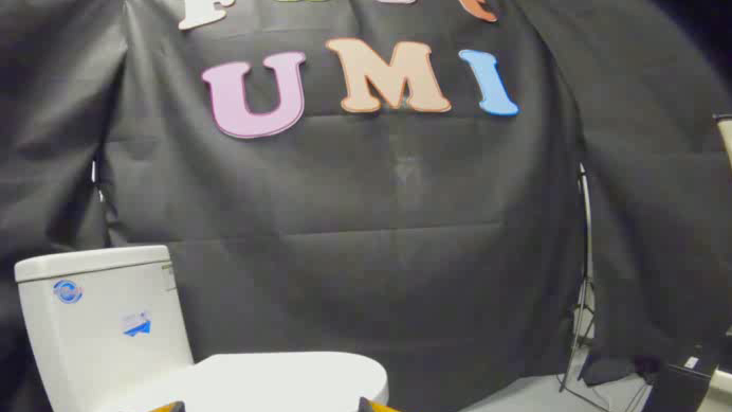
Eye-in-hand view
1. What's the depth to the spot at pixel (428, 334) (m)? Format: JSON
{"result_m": 0.880}
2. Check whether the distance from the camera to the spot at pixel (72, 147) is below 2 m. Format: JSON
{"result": true}
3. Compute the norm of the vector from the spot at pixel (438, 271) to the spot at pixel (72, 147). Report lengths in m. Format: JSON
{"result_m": 1.058}
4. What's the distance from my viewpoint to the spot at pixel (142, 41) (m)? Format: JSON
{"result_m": 0.895}
